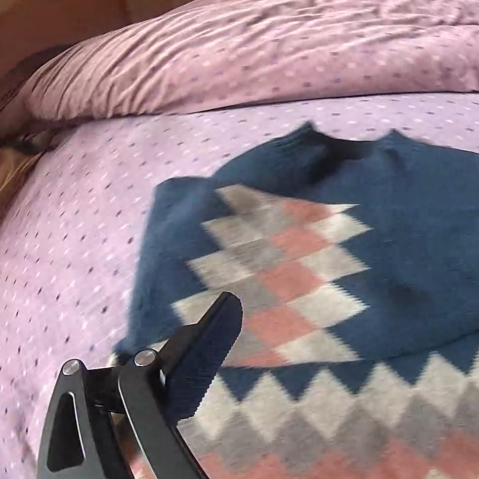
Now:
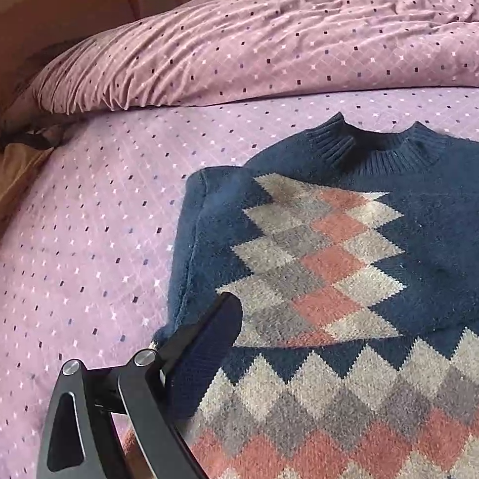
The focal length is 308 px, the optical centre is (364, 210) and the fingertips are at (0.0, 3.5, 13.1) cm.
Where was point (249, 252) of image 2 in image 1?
[207, 266]
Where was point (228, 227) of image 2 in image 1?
[188, 240]
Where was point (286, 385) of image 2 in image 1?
[238, 405]
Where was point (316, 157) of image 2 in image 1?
[283, 167]
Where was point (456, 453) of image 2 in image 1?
out of view
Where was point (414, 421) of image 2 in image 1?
[371, 451]
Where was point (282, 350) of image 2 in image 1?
[235, 369]
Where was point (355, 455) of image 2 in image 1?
out of view
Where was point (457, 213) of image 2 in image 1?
[429, 226]
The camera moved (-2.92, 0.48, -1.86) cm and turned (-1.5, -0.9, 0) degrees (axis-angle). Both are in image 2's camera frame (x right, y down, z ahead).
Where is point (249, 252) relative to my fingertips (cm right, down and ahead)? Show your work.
Match in image 1: (207, 266)
Lens distortion: too large to triangulate
Estimated depth ≈ 25.6 cm
Right of the camera ≈ -10.1 cm
Down from the camera ≈ 3.7 cm
From the fingertips = (right, down, depth) - fingertips = (-10.1, 3.7, 25.6) - (0.0, 3.5, 13.1) = (-10.1, 0.2, 12.5) cm
Between the fingers? no
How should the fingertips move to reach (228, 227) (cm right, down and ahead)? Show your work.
Match in image 1: (188, 240)
Lens distortion: too large to triangulate
Estimated depth ≈ 26.7 cm
Right of the camera ≈ -12.6 cm
Down from the camera ≈ 1.6 cm
From the fingertips = (right, down, depth) - fingertips = (-12.6, 1.6, 26.7) - (0.0, 3.5, 13.1) = (-12.6, -1.9, 13.6) cm
Between the fingers? no
